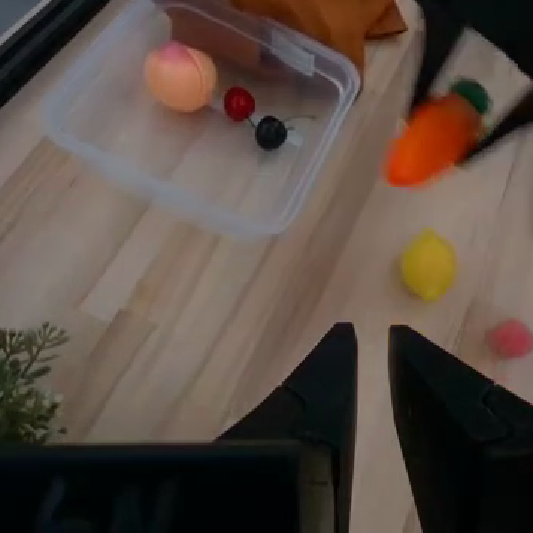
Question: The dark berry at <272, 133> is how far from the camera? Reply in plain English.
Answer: 37.8 cm.

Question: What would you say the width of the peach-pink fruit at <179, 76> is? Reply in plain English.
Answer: The peach-pink fruit at <179, 76>: about 5.3 cm.

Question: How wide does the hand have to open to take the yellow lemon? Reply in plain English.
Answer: Around 4.4 cm across.

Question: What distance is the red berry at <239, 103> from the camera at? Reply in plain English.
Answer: It's about 38.4 cm away.

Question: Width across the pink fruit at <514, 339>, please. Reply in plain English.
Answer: Something like 3.3 cm.

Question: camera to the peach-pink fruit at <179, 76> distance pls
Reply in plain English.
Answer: Estimated at 34.7 cm.

